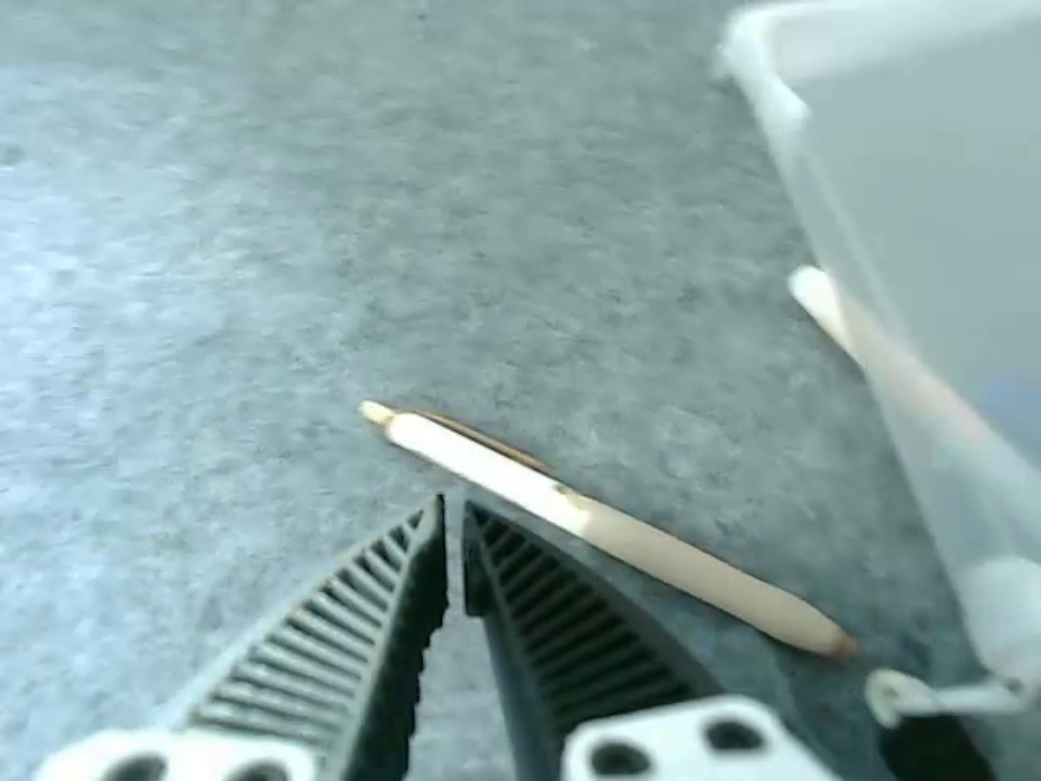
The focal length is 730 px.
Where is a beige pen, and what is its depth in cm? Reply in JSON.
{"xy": [602, 527], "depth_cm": 17.2}
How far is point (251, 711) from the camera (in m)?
0.082
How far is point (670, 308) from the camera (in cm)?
20.4
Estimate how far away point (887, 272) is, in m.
0.197
